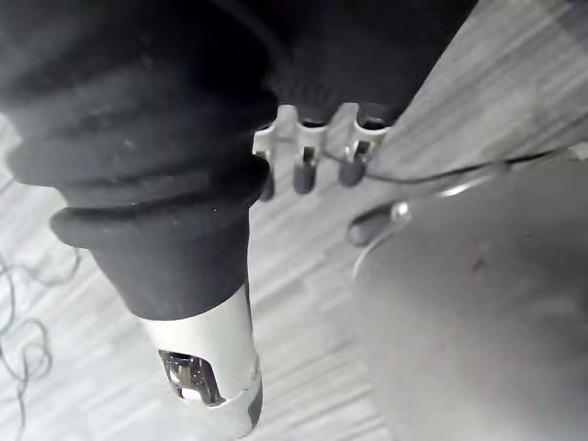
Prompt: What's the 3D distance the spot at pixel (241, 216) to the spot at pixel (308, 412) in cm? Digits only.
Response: 63.9

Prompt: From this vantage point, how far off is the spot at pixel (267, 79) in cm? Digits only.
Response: 7.4

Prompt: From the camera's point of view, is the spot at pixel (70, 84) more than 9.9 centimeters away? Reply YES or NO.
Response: NO.

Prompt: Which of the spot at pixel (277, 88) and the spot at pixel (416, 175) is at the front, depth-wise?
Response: spot at pixel (277, 88)

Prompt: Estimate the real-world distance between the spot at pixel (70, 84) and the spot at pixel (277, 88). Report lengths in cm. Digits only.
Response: 7.7

